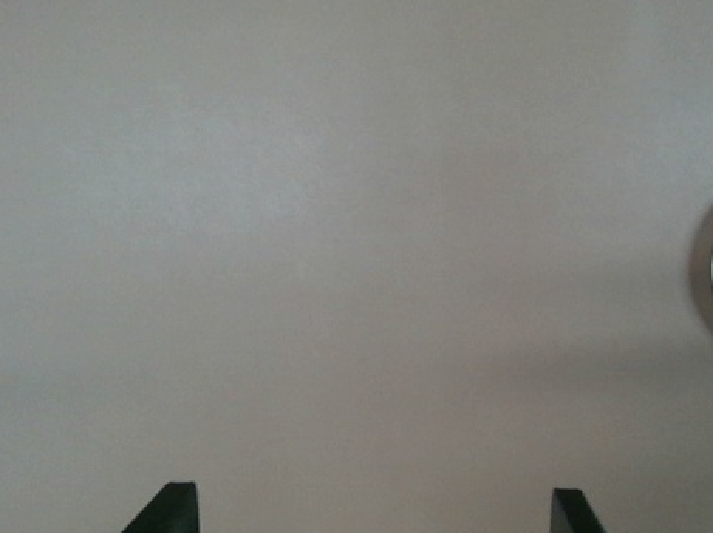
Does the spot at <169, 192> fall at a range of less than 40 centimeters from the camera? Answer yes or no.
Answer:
no
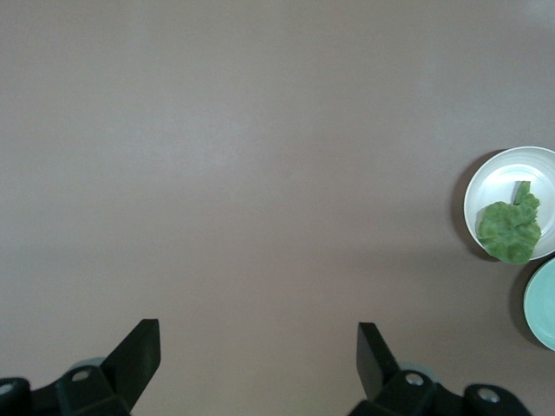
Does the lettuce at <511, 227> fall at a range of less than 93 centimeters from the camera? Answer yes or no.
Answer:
yes
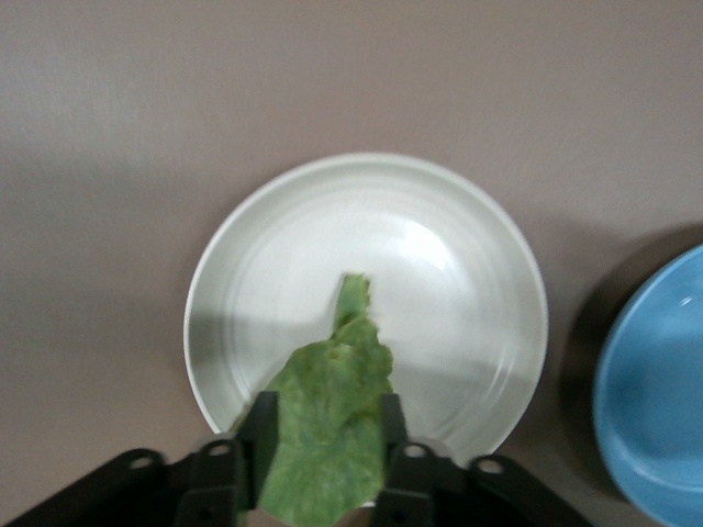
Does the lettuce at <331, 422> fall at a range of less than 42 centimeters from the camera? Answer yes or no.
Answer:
yes
